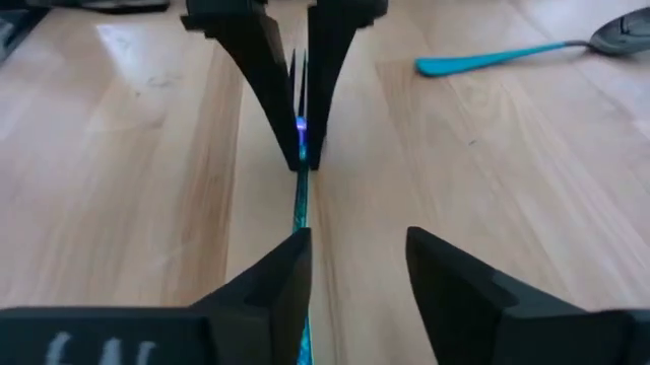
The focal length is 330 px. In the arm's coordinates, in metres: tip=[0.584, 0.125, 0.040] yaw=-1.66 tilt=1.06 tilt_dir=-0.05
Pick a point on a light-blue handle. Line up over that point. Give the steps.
Light-blue handle: pixel (452, 65)
Spot straight below the gripper: (358, 281)
Error right in the image ~ 0.075 m
Error up in the image ~ 0.151 m
Image right, in the arm's axes = (cos(yaw), sin(yaw)) = (cos(-1.66), sin(-1.66)) = (-0.089, -0.996)
Image up, in the arm's axes = (-sin(yaw), cos(yaw)) = (0.996, -0.089)
Move = error right * image right + error up * image up = 0.075 * (-0.089, -0.996) + 0.151 * (0.996, -0.089) = (0.144, -0.088) m
Goal = tip + move = (0.584, 0.125) + (0.144, -0.088) = (0.728, 0.037) m
Length of the move = sqrt(0.144**2 + (-0.088)**2) = 0.169 m
Lined up before moving (within 0.02 m)? 0.169 >= 0.02, so no
